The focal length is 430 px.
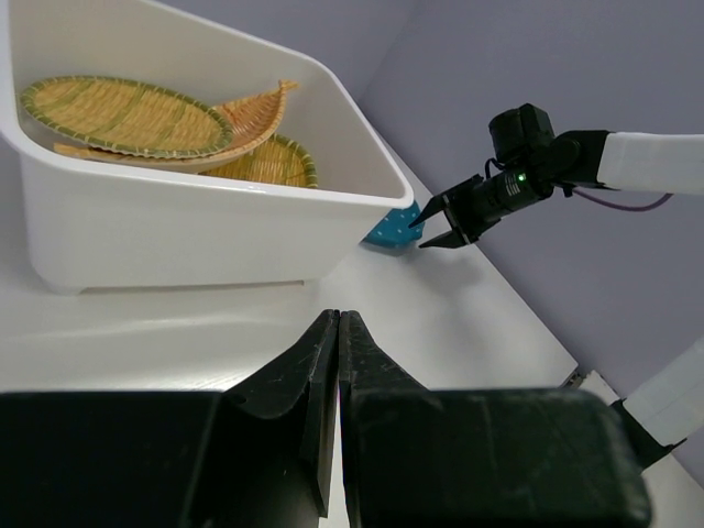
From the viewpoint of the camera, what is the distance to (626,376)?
0.72 metres

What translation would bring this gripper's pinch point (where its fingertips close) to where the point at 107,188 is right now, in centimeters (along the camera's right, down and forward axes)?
(-15.0, -6.7, 11.8)

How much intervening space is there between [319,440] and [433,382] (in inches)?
18.16

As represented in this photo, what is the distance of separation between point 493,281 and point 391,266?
24.4cm

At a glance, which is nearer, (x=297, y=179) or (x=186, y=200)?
(x=186, y=200)

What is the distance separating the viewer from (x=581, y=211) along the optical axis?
28.40 inches

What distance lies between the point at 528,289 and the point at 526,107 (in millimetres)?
366

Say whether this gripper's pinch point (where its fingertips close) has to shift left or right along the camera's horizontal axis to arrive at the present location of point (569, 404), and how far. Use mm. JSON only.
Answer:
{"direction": "right", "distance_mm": 22}

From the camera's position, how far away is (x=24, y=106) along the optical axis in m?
0.35

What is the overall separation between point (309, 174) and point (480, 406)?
0.48 metres

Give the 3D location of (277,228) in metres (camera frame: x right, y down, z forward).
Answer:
(-0.068, -0.037, 0.378)

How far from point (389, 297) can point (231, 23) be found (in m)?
0.48

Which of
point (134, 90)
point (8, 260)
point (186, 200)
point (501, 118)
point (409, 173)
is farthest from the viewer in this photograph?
point (409, 173)

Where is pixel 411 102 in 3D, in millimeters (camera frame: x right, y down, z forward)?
(118, -349, 894)

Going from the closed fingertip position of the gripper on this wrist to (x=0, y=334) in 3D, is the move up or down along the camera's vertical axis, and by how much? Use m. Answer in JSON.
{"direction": "down", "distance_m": 0.033}

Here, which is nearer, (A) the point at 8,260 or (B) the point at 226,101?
(A) the point at 8,260

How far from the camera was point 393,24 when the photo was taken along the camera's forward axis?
85.0 centimetres

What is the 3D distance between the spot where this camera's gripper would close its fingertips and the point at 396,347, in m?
0.40

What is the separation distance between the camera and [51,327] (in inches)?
13.49

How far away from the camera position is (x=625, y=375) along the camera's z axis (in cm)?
72.2

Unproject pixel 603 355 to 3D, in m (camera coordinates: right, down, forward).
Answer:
(0.430, 0.148, 0.740)

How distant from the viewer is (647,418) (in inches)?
16.88

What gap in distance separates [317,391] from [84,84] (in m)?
0.47

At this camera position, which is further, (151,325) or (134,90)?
(134,90)

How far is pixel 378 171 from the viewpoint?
1.582ft

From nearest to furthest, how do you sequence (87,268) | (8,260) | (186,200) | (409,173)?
(186,200) → (87,268) → (8,260) → (409,173)

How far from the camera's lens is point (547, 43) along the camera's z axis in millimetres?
706
